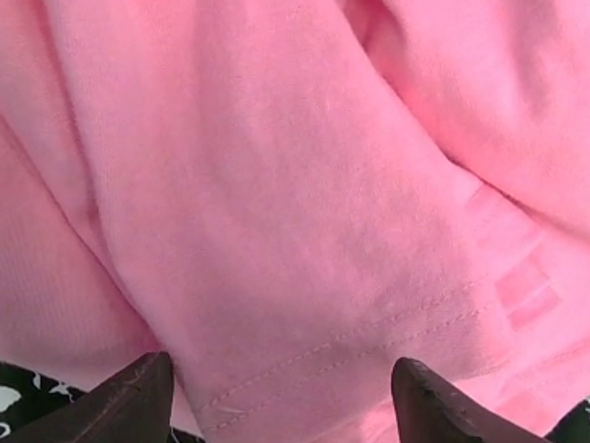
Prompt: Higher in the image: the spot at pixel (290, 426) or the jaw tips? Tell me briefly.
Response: The jaw tips are higher in the image.

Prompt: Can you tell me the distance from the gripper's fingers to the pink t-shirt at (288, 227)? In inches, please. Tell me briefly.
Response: Right now, the pink t-shirt at (288, 227) is 1.4 inches from the gripper tips.

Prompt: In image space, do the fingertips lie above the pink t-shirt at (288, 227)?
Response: No.

